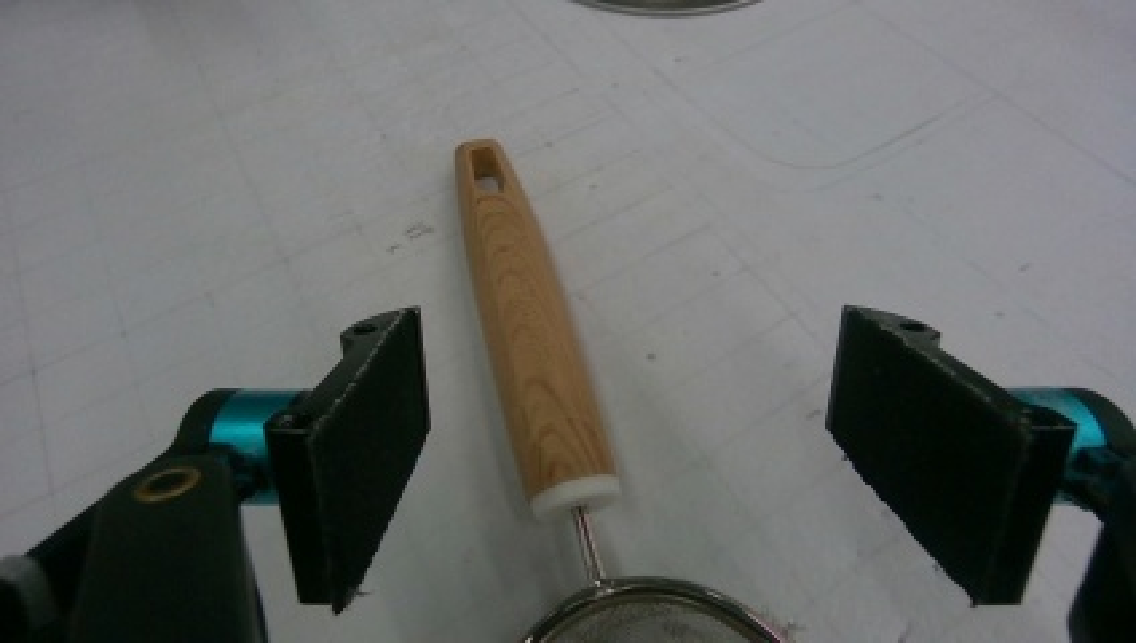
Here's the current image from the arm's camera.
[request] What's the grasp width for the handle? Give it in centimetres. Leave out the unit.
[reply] 2.2
